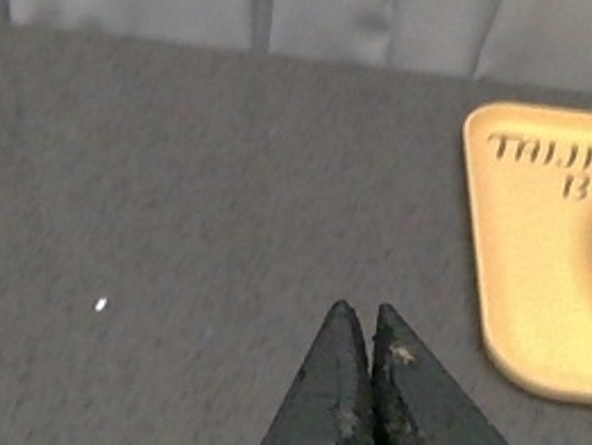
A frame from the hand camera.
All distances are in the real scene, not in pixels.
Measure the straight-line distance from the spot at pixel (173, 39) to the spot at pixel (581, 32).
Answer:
around 276 millimeters
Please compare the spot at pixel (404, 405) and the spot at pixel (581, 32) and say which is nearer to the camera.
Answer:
the spot at pixel (404, 405)
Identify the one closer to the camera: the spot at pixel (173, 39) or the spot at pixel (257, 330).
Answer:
the spot at pixel (257, 330)
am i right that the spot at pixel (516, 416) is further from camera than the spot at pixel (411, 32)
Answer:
no
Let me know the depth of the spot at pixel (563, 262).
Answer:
around 490 millimeters
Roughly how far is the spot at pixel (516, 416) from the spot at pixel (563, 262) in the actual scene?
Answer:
around 111 millimeters
